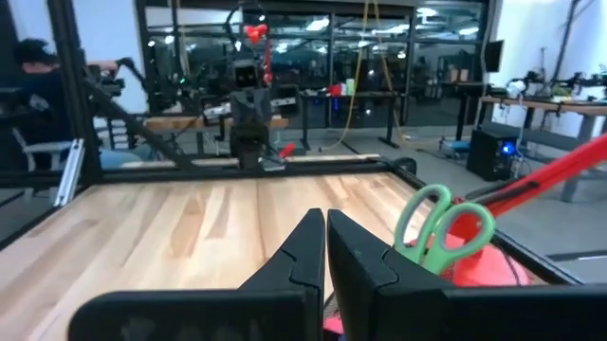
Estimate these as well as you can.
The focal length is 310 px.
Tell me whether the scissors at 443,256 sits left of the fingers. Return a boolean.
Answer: False
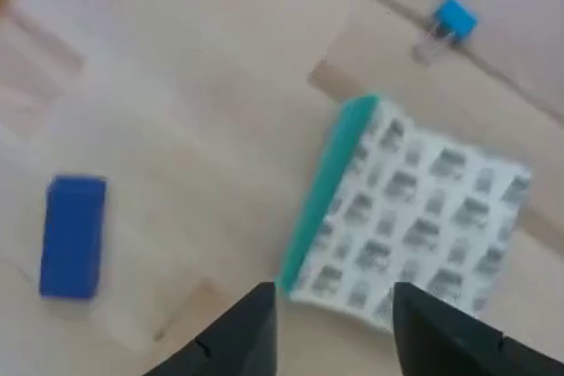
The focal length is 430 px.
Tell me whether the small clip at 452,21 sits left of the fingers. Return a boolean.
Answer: False
